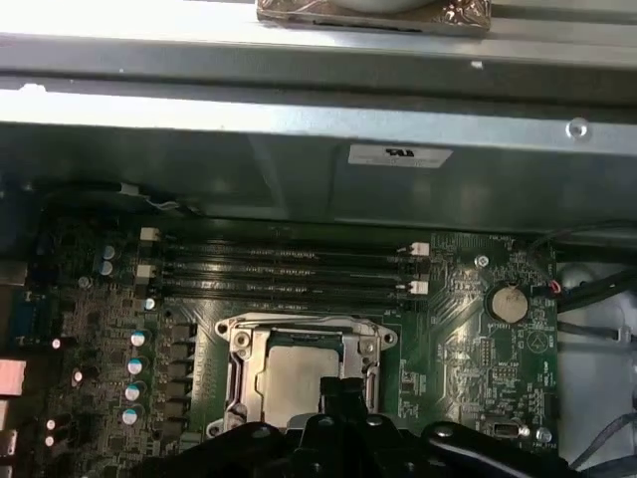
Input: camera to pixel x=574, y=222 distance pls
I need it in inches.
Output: 7.5 inches
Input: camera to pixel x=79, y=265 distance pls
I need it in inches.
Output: 9.0 inches
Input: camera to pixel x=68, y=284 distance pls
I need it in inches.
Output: 8.9 inches
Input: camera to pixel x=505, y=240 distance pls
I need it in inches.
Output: 9.0 inches
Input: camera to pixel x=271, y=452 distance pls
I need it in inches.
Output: 4.1 inches
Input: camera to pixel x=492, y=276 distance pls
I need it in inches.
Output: 8.9 inches
